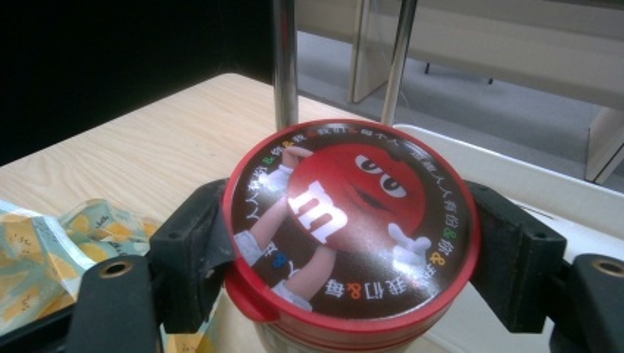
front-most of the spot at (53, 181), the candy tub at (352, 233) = candy tub at (352, 233)
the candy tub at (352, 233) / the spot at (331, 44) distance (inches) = 108.2
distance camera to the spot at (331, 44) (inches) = 102.2
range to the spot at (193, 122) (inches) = 18.9
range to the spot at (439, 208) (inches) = 3.2
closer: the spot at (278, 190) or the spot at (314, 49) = spot at (278, 190)
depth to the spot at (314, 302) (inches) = 2.6
